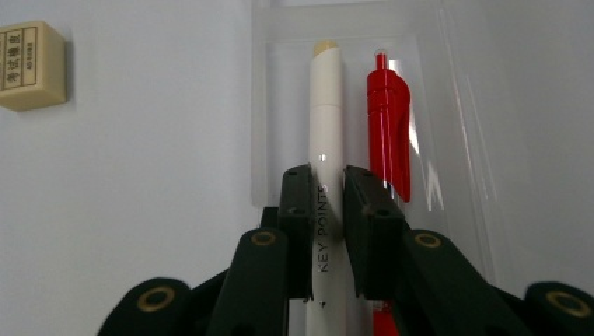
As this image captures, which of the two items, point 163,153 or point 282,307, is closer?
point 282,307

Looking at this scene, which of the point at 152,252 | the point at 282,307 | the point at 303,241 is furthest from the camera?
the point at 152,252

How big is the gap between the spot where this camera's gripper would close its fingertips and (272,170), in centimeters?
2.1

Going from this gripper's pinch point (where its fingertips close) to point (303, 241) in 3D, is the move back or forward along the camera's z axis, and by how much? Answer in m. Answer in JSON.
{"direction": "back", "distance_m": 0.042}

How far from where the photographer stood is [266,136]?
0.124 metres

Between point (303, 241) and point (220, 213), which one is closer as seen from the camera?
point (303, 241)

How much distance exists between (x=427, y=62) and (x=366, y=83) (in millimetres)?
28

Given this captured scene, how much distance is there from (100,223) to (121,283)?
0.082ft

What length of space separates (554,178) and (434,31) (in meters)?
0.076

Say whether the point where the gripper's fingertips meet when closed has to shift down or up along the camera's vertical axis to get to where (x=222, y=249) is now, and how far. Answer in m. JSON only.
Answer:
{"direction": "down", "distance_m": 0.024}

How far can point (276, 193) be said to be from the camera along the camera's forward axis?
0.118 metres

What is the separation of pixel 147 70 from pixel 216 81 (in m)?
0.032

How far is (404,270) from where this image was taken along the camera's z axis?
2.49 inches

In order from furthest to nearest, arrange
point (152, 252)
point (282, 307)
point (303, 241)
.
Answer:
point (152, 252)
point (303, 241)
point (282, 307)

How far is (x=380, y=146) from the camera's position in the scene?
0.110m

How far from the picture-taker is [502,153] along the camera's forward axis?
0.118 m

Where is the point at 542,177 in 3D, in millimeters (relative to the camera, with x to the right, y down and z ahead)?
(94, 4, 115)

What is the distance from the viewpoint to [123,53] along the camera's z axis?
0.446 ft

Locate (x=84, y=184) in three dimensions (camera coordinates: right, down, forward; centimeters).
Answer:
(-8.6, 0.7, 12.2)

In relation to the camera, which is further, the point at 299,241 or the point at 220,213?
the point at 220,213

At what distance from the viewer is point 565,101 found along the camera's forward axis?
0.122 meters

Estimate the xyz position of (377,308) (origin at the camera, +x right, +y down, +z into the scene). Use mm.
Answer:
(22, 39, 83)

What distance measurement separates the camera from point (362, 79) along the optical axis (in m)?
0.128

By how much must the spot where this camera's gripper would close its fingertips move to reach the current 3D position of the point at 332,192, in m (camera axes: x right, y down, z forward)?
(0.002, 0.001, -0.020)

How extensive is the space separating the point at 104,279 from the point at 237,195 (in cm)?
5.8

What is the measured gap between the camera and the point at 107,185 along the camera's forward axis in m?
0.122

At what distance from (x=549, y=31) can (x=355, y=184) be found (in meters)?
0.121
